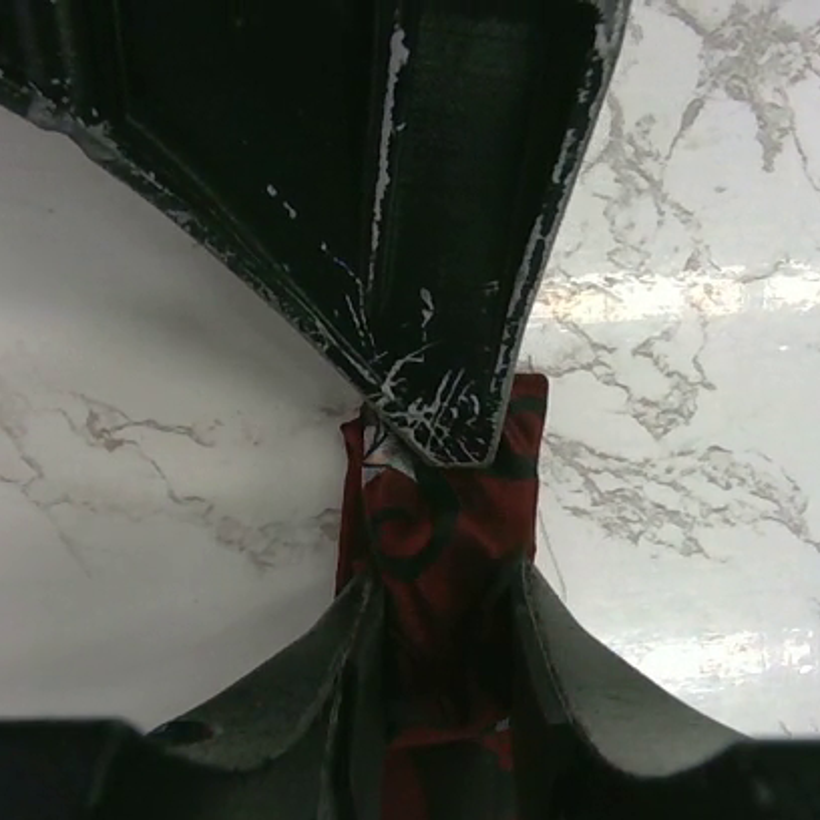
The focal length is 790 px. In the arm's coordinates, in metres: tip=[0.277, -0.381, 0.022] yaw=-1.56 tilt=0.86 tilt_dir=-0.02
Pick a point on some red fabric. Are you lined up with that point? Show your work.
Red fabric: at (439, 533)
Going straight down, the gripper lands at: (448, 583)
Error right in the picture ≈ -0.002 m
Error up in the picture ≈ 0.011 m
Picture right, in the arm's axes = (cos(yaw), sin(yaw)) = (cos(-1.56), sin(-1.56)) = (0.011, -1.000)
Picture up, in the arm's axes = (-sin(yaw), cos(yaw)) = (1.000, 0.011)
Move = error right × picture right + error up × picture up = -0.002 × (0.011, -1.000) + 0.011 × (1.000, 0.011) = (0.011, 0.002) m
New position = tip + move = (0.277, -0.381) + (0.011, 0.002) = (0.288, -0.379) m
Length of the move = √(0.011² + 0.002²) = 0.011 m
Lined up (within 0.02 m)? 0.011 < 0.02, so yes
